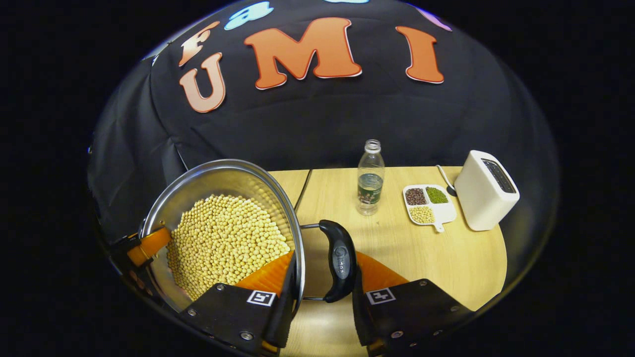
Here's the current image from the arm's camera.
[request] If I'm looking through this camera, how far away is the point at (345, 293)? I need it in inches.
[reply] The depth is 3.5 inches.
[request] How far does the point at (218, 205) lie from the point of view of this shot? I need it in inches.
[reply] About 8.7 inches.
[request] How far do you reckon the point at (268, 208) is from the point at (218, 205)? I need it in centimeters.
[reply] It's about 9.0 centimeters.
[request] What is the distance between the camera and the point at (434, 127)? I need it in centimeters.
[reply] Around 48.2 centimeters.
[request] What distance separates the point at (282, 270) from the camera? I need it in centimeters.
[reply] 9.6 centimeters, roughly.
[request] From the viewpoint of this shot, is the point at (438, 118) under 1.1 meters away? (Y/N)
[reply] Y
